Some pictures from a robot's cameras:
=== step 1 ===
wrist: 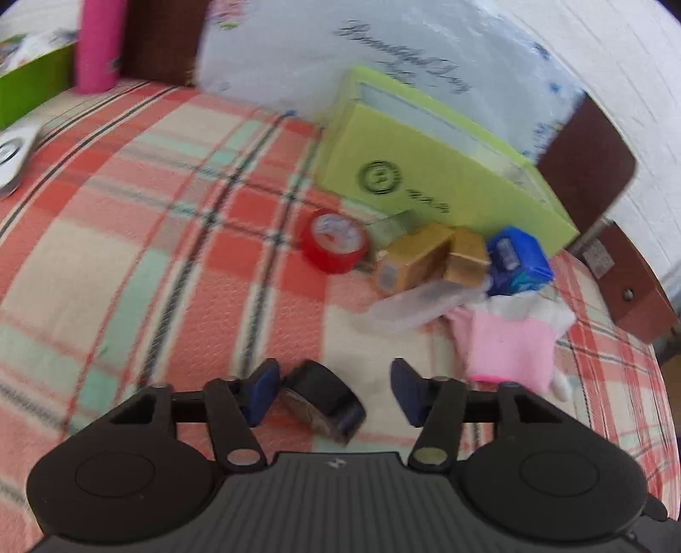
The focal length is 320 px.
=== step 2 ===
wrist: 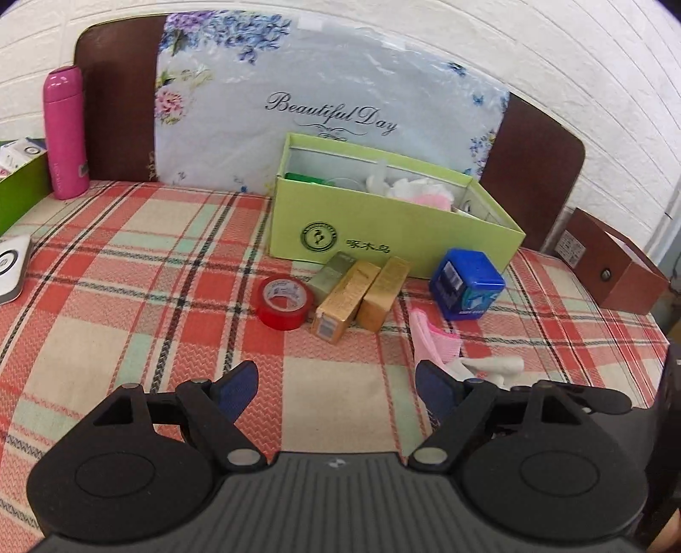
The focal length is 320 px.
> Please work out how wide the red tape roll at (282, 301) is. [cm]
approximately 4.4 centimeters
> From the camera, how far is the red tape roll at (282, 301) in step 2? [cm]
approximately 25.7 centimeters
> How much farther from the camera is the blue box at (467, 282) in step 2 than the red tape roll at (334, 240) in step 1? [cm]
6.4 centimeters
